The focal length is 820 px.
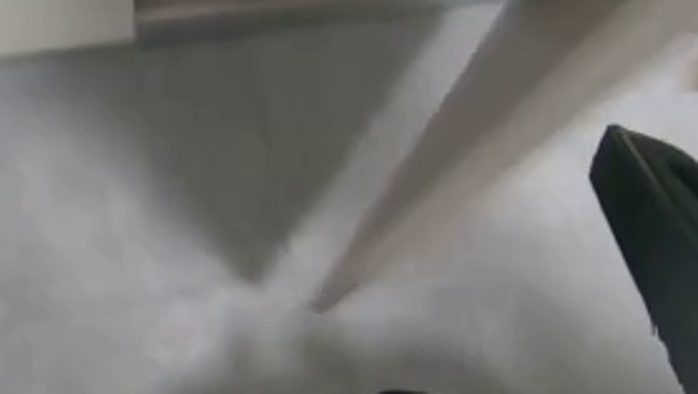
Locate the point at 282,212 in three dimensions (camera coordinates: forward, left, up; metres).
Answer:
(0.835, 0.070, -0.016)

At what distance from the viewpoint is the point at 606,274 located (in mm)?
896

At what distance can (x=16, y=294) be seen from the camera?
75.1 centimetres

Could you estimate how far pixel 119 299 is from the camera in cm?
77.2

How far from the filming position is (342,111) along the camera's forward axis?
34.65 inches

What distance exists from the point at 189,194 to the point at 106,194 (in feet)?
0.275

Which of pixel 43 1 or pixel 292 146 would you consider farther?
pixel 292 146

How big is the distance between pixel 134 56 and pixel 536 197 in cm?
45.7

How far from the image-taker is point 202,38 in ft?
2.835

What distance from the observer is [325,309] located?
31.91 inches

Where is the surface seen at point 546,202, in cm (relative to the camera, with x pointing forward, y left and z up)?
(91.0, -20.8, -0.6)

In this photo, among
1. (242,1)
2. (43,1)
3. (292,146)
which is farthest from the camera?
(292,146)

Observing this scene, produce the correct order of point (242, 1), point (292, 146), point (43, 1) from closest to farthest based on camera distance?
point (43, 1)
point (242, 1)
point (292, 146)

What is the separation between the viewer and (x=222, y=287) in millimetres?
798

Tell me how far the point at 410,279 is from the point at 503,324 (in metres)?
0.105

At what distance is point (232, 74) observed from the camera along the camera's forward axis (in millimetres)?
862

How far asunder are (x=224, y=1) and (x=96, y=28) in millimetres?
118

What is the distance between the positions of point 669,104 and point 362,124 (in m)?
0.373

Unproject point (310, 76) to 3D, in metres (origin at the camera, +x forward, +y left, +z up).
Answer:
(0.882, 0.044, 0.130)

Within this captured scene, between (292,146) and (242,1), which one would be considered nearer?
(242,1)

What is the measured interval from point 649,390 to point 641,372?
0.060 feet

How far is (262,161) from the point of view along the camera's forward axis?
84.4cm
